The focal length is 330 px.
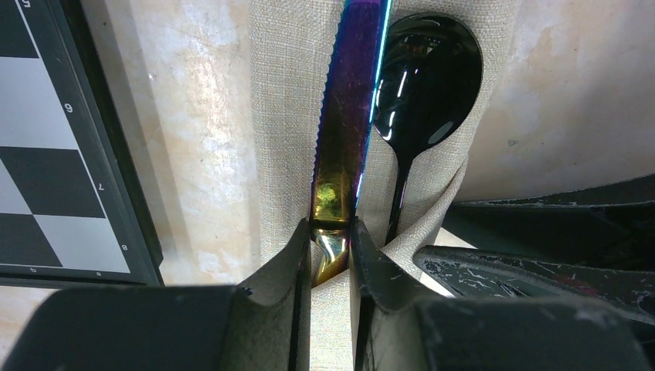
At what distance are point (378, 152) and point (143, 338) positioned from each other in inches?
4.70

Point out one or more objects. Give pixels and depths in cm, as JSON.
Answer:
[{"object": "case cloth", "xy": [284, 116], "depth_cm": 13.8}, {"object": "rainbow-tinted knife", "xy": [351, 116], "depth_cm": 12.0}, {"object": "black spoon", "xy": [423, 77], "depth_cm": 12.0}]

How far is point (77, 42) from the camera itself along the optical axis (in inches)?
4.51

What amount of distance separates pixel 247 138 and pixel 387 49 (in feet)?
0.240

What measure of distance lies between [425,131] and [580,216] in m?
0.071

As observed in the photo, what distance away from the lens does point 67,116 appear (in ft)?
0.418

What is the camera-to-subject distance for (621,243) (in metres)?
0.129

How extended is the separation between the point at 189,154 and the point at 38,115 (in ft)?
0.186

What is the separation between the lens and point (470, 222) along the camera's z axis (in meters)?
0.157

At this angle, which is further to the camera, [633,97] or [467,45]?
[633,97]

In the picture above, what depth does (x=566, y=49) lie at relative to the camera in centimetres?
12.7

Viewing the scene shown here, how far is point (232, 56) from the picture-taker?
0.133m

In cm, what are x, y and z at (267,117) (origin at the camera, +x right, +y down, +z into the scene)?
(-2.7, -2.9, 14.0)

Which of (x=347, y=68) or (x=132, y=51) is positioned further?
(x=132, y=51)

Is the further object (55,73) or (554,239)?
(554,239)

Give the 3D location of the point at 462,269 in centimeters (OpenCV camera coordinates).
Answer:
(5.3, 3.4, 13.6)

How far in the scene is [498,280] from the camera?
0.128 m

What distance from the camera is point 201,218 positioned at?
7.03 inches
